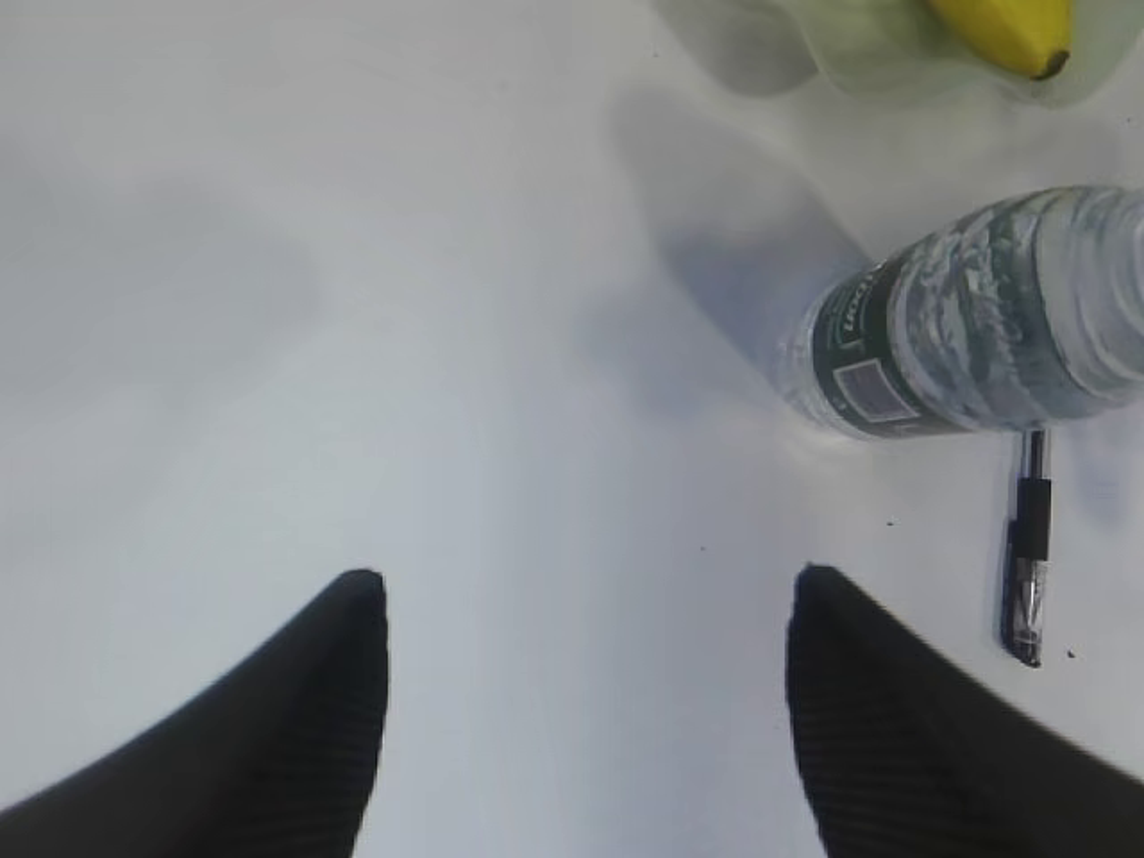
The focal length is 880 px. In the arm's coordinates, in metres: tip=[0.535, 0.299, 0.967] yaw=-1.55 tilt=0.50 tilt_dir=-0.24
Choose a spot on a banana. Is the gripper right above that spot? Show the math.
Banana: pixel (1023, 36)
Spot straight below the gripper: (502, 555)
Gap right in the picture ≈ 0.166 m
Gap up in the picture ≈ 0.175 m
Picture right, in the arm's axes = (cos(yaw), sin(yaw)) = (cos(-1.55), sin(-1.55)) = (0.021, -1.000)
Picture up, in the arm's axes = (-sin(yaw), cos(yaw)) = (1.000, 0.021)
Move = gap right · picture right + gap up · picture up = 0.166 · (0.021, -1.000) + 0.175 · (1.000, 0.021) = (0.178, -0.162) m
Goal = tip + move = (0.535, 0.299) + (0.178, -0.162) = (0.713, 0.137) m
Distance to move = √(0.178² + (-0.162)²) = 0.241 m
Lined up (within 0.02 m)? 0.241 ≥ 0.02, so no
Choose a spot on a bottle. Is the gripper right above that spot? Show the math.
Bottle: pixel (1003, 322)
Spot straight below the gripper: (502, 555)
Gap right in the picture ≈ 0.108 m
Gap up in the picture ≈ 0.062 m
Picture right, in the arm's axes = (cos(yaw), sin(yaw)) = (cos(-1.55), sin(-1.55)) = (0.021, -1.000)
Picture up, in the arm's axes = (-sin(yaw), cos(yaw)) = (1.000, 0.021)
Move = gap right · picture right + gap up · picture up = 0.108 · (0.021, -1.000) + 0.062 · (1.000, 0.021) = (0.064, -0.107) m
Goal = tip + move = (0.535, 0.299) + (0.064, -0.107) = (0.599, 0.192) m
Distance to move = √(0.064² + (-0.107)²) = 0.125 m
Lined up (within 0.02 m)? 0.125 ≥ 0.02, so no
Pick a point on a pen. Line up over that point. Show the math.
Pen: pixel (1026, 558)
Spot straight below the gripper: (502, 555)
Gap right in the picture ≈ 0.193 m
Gap up in the picture ≈ 0.001 m
Picture right, in the arm's axes = (cos(yaw), sin(yaw)) = (cos(-1.55), sin(-1.55)) = (0.021, -1.000)
Picture up, in the arm's axes = (-sin(yaw), cos(yaw)) = (1.000, 0.021)
Move = gap right · picture right + gap up · picture up = 0.193 · (0.021, -1.000) + 0.001 · (1.000, 0.021) = (0.005, -0.193) m
Goal = tip + move = (0.535, 0.299) + (0.005, -0.193) = (0.540, 0.106) m
Distance to move = √(0.005² + (-0.193)²) = 0.193 m
Lined up before moving (within 0.02 m)? 0.193 ≥ 0.02, so no
